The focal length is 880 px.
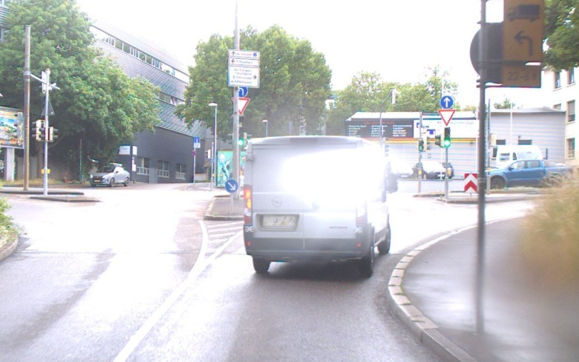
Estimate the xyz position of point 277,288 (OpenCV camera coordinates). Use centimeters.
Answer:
(-19, 154, 1316)

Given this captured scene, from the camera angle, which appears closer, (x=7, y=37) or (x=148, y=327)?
(x=148, y=327)

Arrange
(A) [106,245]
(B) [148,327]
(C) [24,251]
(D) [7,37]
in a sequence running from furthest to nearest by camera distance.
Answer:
(D) [7,37], (A) [106,245], (C) [24,251], (B) [148,327]

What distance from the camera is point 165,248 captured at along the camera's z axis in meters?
18.5

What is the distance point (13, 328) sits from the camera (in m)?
9.24

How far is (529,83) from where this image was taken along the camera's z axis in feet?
28.8

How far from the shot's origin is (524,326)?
9.05m

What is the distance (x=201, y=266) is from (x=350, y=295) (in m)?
3.85

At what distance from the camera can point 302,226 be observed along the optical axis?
13.7 metres

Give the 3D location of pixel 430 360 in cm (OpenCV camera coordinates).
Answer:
(129, 157, 809)

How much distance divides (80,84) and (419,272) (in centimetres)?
5605

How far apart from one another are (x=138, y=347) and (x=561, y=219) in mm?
6080

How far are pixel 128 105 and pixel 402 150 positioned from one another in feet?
82.5

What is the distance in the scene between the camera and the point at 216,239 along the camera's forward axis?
2024 centimetres

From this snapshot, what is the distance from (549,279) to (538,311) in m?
1.40

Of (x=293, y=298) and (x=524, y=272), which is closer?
(x=293, y=298)

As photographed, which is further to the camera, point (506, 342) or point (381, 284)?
point (381, 284)

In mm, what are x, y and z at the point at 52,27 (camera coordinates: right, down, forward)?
(-18477, -11351, 67838)

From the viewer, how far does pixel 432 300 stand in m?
11.0

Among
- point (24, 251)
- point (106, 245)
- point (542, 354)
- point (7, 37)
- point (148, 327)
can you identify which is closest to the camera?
point (542, 354)

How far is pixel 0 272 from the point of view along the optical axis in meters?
14.4

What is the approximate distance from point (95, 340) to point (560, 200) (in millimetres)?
7475

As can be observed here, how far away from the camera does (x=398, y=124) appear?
80136 millimetres
